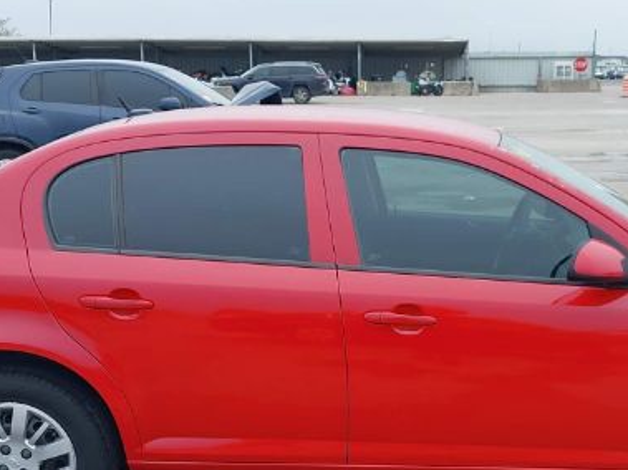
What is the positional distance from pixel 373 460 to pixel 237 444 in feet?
1.74

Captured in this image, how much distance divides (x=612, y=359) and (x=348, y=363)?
3.18ft

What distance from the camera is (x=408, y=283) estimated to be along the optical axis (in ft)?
13.4

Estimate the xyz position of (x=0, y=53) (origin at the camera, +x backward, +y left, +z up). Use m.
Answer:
(-69.60, 18.74, 10.80)

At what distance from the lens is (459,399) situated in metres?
4.05

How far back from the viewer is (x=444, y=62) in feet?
224

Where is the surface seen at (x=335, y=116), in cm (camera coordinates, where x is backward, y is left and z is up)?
(-461, -9, 48)

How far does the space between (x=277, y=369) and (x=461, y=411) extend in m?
0.71

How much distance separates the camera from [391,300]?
13.3ft

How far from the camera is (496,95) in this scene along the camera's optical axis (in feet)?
187

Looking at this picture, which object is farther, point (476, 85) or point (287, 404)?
point (476, 85)

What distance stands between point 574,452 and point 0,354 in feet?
7.34

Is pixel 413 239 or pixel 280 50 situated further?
pixel 280 50

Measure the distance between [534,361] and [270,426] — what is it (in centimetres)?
103

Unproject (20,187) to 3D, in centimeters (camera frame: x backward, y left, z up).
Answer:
(-445, 114, 18)

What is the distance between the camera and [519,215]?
4.18 metres

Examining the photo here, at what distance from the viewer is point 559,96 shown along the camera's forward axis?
168ft

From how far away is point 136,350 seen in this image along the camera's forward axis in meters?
4.22

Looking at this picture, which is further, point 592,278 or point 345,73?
point 345,73

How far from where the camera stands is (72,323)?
4244 mm

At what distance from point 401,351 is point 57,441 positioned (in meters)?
1.40
